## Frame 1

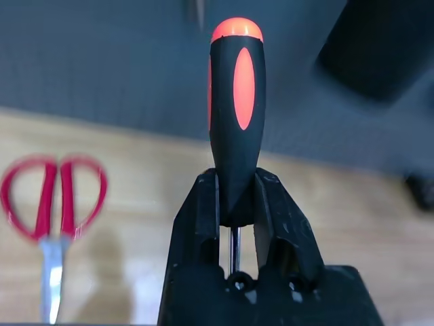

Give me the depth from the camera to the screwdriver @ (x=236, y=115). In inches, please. I'd estimate 4.1 inches.
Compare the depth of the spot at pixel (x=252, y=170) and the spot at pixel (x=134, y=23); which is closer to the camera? It looks like the spot at pixel (x=252, y=170) is nearer.
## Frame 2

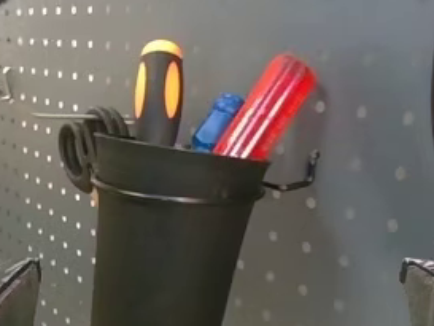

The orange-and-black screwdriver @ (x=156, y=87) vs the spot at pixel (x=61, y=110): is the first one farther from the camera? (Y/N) N
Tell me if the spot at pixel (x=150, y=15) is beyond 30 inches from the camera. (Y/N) N
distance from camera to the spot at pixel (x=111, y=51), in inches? 17.9 inches, roughly.
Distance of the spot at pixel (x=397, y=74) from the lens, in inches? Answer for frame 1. Roughly 5.9 inches from the viewpoint.
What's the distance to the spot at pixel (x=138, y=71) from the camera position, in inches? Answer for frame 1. It's roughly 10.0 inches from the lens.
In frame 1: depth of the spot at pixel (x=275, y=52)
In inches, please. The depth is 10.0 inches.
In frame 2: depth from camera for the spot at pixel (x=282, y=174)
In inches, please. That's 13.4 inches.
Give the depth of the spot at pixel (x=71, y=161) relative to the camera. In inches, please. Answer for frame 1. Around 11.2 inches.
